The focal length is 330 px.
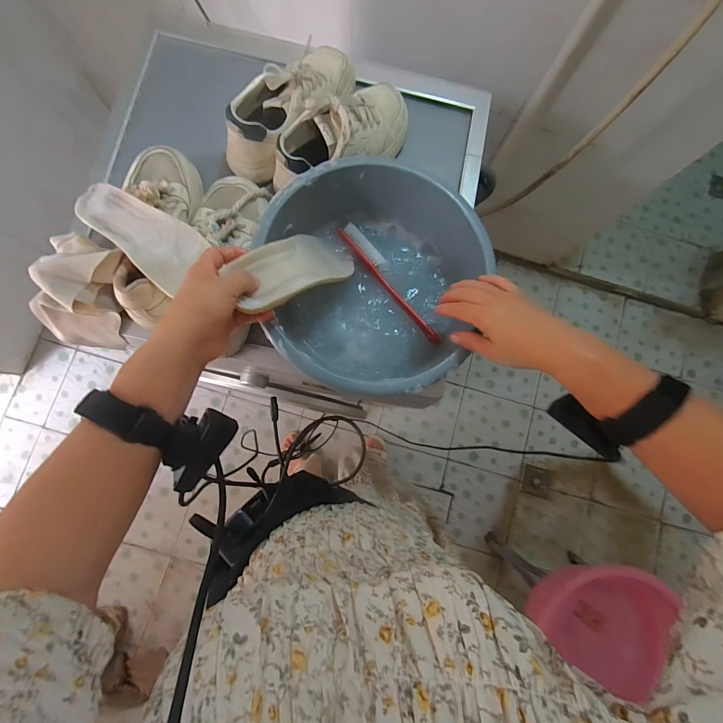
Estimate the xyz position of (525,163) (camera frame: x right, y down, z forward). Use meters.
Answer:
(0.542, -0.655, 1.093)

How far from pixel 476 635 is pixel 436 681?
1.39 inches

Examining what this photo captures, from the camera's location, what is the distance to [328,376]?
1.267ft

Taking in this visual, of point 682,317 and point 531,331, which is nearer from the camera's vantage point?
point 531,331

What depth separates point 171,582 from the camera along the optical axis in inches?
45.95

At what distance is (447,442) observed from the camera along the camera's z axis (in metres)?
1.345

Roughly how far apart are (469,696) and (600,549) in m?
1.524

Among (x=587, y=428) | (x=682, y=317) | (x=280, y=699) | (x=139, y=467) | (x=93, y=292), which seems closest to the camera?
(x=280, y=699)

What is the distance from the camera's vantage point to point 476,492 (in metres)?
1.337

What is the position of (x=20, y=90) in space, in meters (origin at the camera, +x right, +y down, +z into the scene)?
(-1.101, -0.873, 1.066)

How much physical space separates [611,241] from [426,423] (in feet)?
4.022

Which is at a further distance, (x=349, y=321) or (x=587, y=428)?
(x=349, y=321)

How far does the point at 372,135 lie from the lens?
19.39 inches

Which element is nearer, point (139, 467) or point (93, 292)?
point (139, 467)

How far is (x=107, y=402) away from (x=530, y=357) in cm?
37.3

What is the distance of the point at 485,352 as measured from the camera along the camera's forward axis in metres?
0.354

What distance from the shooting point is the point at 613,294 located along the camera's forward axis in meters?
1.535

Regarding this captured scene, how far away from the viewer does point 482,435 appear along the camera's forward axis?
4.575 feet

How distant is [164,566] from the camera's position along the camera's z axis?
116.6cm

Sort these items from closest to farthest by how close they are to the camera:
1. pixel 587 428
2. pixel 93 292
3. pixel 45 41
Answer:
pixel 587 428
pixel 93 292
pixel 45 41

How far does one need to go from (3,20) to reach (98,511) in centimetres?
155.6

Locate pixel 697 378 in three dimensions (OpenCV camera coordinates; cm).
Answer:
(162.7, 8.4, 160.1)

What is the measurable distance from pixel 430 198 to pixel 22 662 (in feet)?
1.775
